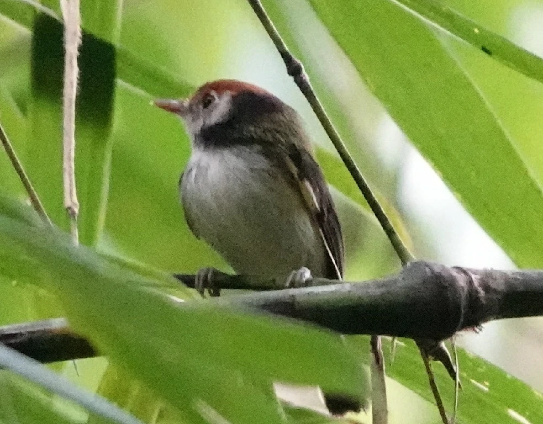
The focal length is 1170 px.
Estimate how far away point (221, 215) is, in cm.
27.2
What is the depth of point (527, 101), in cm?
28.9
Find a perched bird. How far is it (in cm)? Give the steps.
Location: (259, 190)
Edges: (207, 85), (359, 408)
Span in pixels = √((359 − 207)² + (408 − 85)²) = 357 px
Real span ≈ 8.4 cm
Depth = focal length × real span / span in pixels = 1170 × 8.4 / 357 = 27.5 cm
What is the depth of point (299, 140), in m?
0.282
